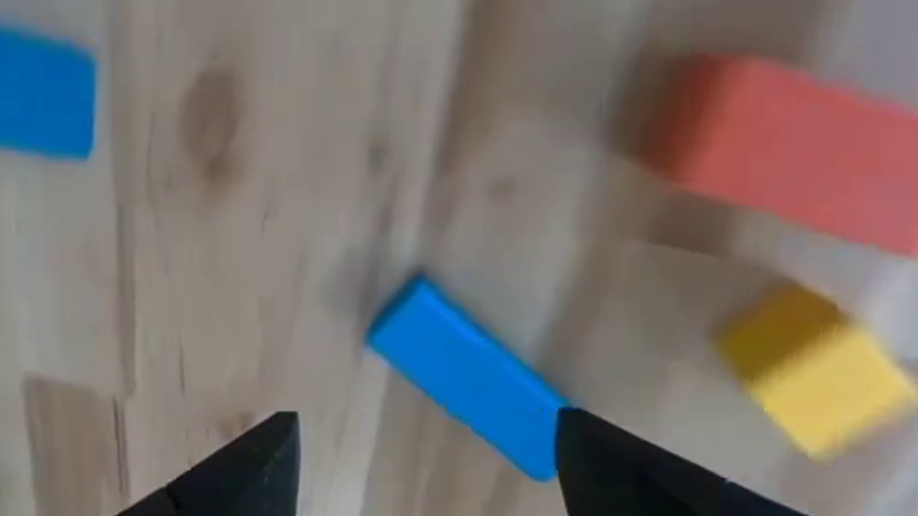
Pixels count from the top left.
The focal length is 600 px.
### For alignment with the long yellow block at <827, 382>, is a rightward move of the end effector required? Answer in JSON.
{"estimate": true}

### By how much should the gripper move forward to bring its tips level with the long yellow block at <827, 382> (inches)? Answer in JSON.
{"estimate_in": 1.7}

